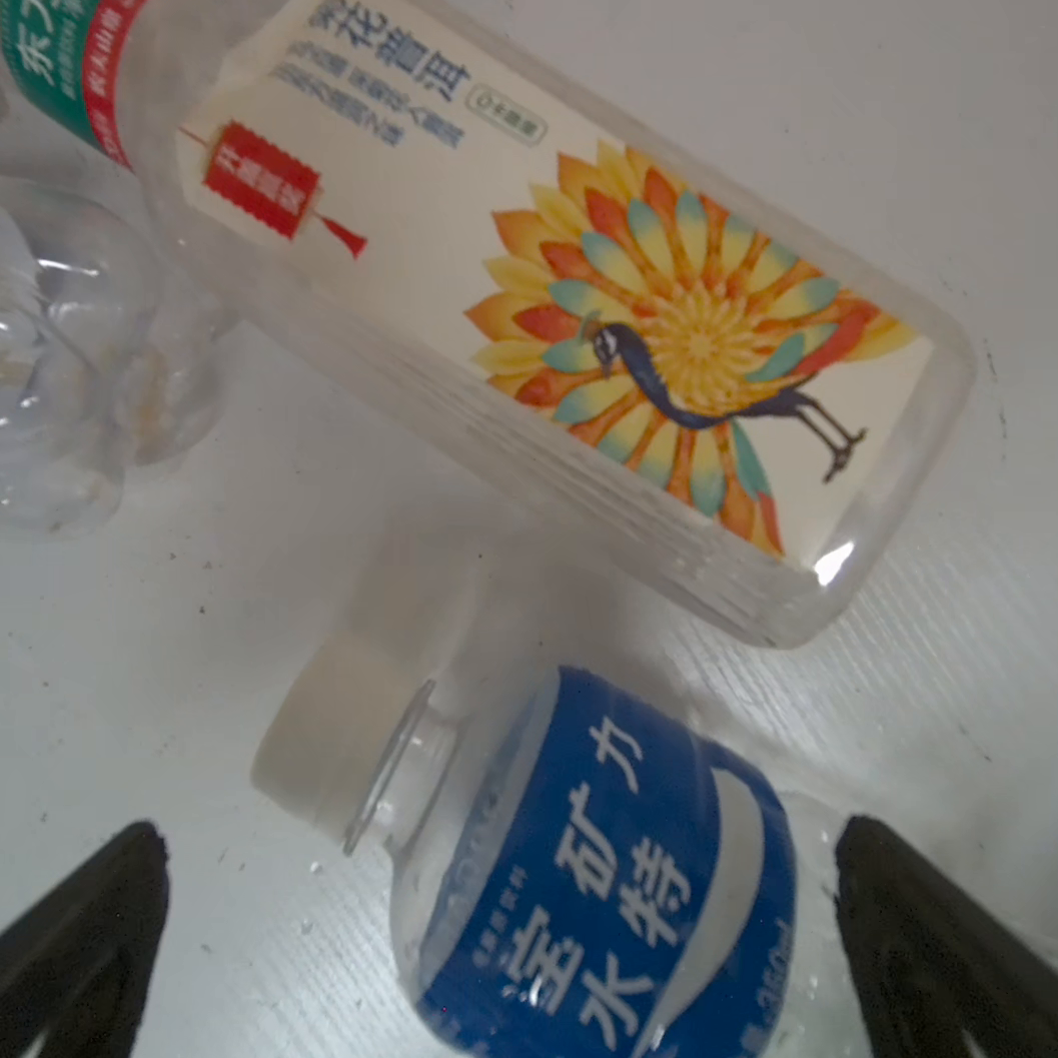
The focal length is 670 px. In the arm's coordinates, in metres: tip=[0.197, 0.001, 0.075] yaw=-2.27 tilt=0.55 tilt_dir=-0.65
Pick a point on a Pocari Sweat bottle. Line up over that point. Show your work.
Pocari Sweat bottle: at (617, 946)
Spot straight below the gripper: (502, 829)
Gap right in the image: about 0.018 m
Gap up in the image: about -0.014 m
Image right, in the arm's axes = (cos(yaw), sin(yaw)) = (cos(-2.27), sin(-2.27)) = (-0.644, -0.765)
Image up, in the arm's axes = (-sin(yaw), cos(yaw)) = (0.765, -0.644)
Move = gap right * image right + gap up * image up = 0.018 * (-0.644, -0.765) + (-0.014) * (0.765, -0.644) = (-0.022, -0.005) m
Goal = tip + move = (0.197, 0.001) + (-0.022, -0.005) = (0.175, -0.004) m
Distance to move = sqrt((-0.022)^2 + (-0.005)^2) = 0.023 m
Lined up before the move (within 0.02 m)? 0.023 >= 0.02, so no
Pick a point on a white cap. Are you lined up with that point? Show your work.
White cap: at (343, 712)
Spot straight below the gripper: (502, 829)
Gap right in the image: about -0.041 m
Gap up in the image: about 0.004 m
Image right, in the arm's axes = (cos(yaw), sin(yaw)) = (cos(-2.27), sin(-2.27)) = (-0.644, -0.765)
Image up, in the arm's axes = (-sin(yaw), cos(yaw)) = (0.765, -0.644)
Move = gap right * image right + gap up * image up = -0.041 * (-0.644, -0.765) + 0.004 * (0.765, -0.644) = (0.029, 0.029) m
Goal = tip + move = (0.197, 0.001) + (0.029, 0.029) = (0.226, 0.030) m
Distance to move = sqrt(0.029^2 + 0.029^2) = 0.041 m
Lined up (within 0.02 m)? 0.041 >= 0.02, so no
